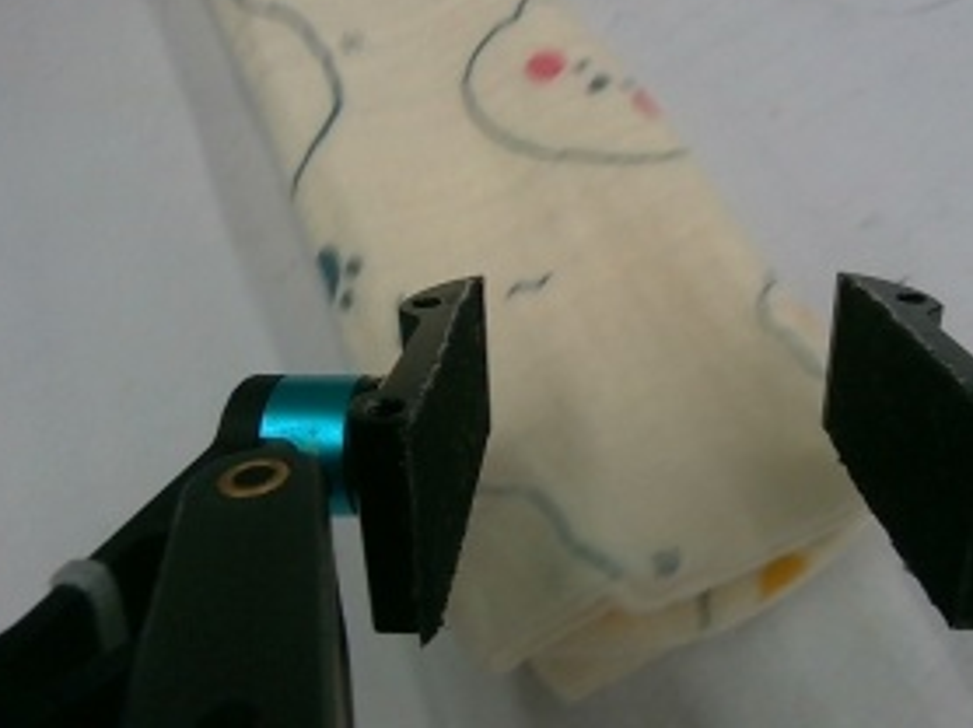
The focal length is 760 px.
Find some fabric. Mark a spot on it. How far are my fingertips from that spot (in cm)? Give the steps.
Where the fingertips would meet: at (640, 351), depth ~ 11.2 cm
Fabric: at (484, 159), depth ~ 14.6 cm
Forward = object depth - fingertip depth = 14.6 - 11.2 = 3.4 cm
Right of the fingertips ~ -2.7 cm
Down from the fingertips ~ -3.5 cm
Distance = sqrt(forward**2 + right**2 + down**2) = sqrt(3.4**2 + (-2.7)**2 + (-3.5)**2) = 5.6 cm
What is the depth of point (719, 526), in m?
0.11
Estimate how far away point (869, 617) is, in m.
0.11
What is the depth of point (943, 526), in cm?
7.1
